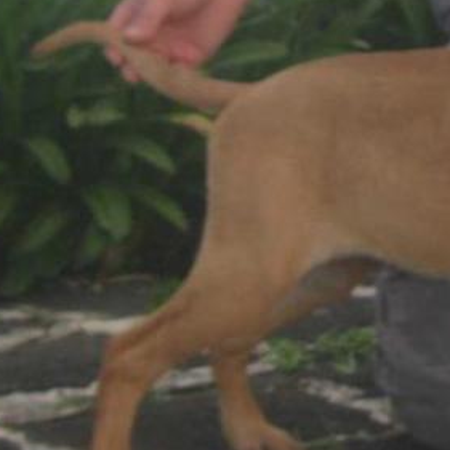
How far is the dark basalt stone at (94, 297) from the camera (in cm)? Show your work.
Endpoints: (34, 295), (169, 294)
True size ≈ 31.9 cm
Size in pixels = √((169 − 34)² + (295 − 294)²) = 135 px
Focal length ≈ 2350 px
Depth = focal length × true size ÷ size in pixels = 2350 × 31.9 ÷ 135 = 555.3 cm
